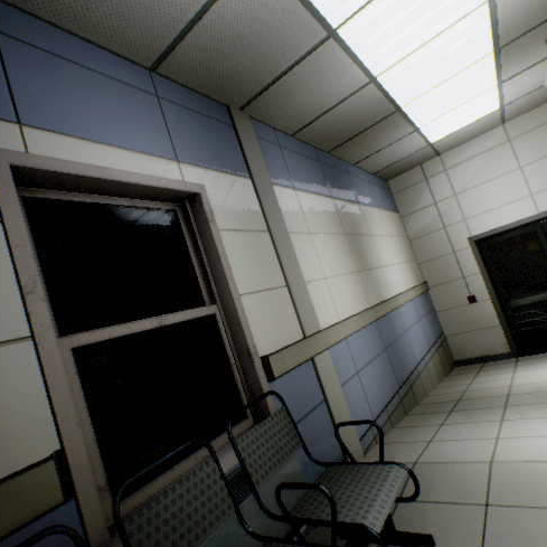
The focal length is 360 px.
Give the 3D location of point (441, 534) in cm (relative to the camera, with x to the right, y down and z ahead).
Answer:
(90, 141, 193)

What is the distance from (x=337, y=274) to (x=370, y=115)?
1967 mm

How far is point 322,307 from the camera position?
3.50 m

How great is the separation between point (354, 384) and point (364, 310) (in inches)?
38.6

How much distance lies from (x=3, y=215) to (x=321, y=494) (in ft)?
6.38

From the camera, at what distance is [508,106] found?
5.83m

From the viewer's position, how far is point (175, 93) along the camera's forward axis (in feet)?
8.92

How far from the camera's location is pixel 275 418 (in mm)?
2082

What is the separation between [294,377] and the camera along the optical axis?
2.73m

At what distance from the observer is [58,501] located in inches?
46.8

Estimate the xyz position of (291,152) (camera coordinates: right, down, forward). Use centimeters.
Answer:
(18, -134, 414)

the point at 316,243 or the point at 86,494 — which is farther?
the point at 316,243

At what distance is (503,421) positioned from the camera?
3299 mm

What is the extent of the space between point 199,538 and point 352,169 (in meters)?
5.51

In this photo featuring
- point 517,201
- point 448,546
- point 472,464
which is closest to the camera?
point 448,546

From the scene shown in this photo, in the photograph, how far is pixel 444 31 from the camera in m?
3.42

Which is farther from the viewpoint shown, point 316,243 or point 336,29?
point 316,243

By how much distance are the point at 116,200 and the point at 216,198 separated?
2.54 ft

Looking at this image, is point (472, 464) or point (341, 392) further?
point (341, 392)

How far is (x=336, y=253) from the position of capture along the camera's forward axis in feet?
13.8

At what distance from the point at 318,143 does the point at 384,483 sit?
3.98 metres

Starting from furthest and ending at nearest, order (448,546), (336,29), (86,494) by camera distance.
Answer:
1. (336,29)
2. (448,546)
3. (86,494)

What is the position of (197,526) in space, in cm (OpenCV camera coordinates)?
(-32, 106, 141)
